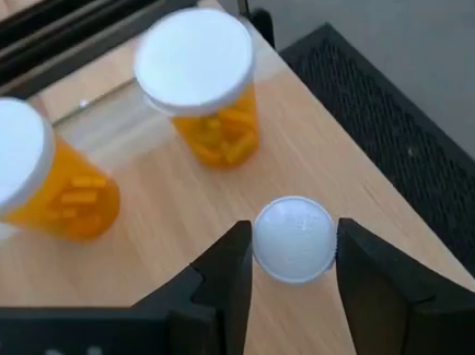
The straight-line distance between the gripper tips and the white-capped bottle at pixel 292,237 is 0.3 cm.
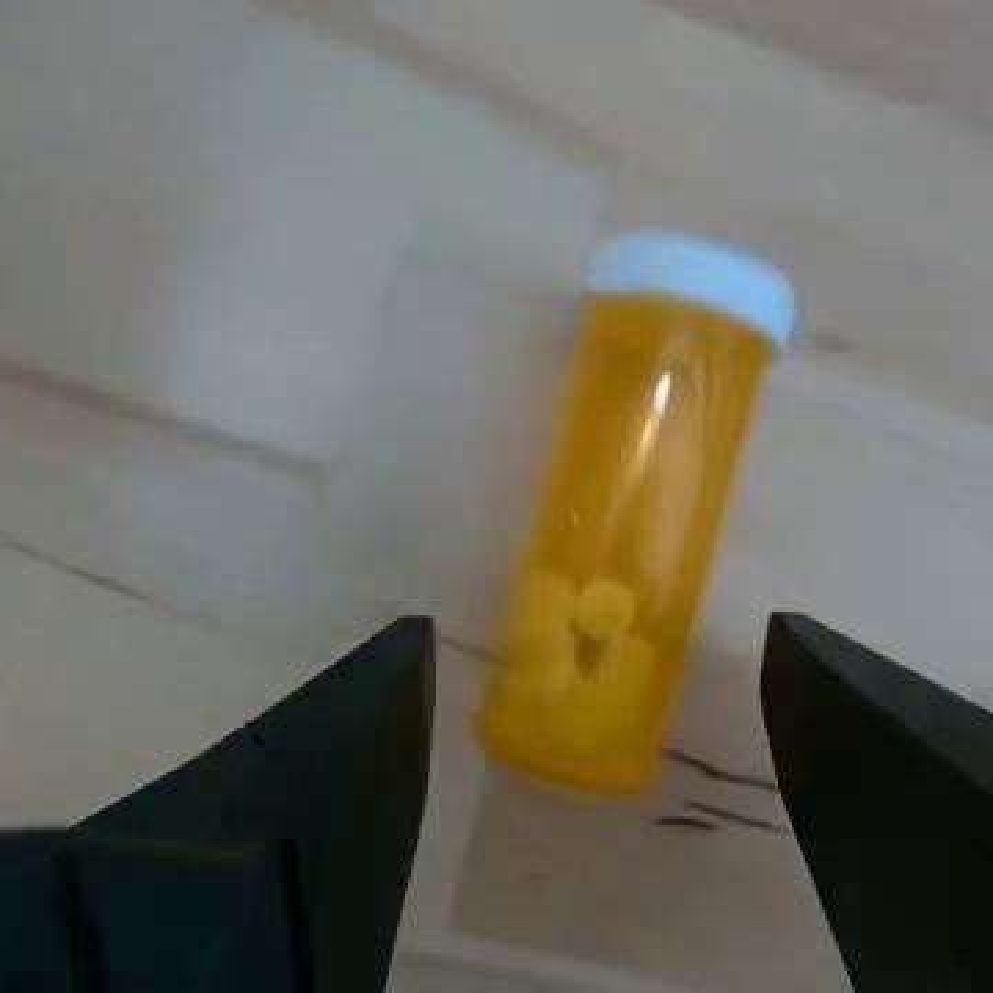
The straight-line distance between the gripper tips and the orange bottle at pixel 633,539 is 1.4 cm.
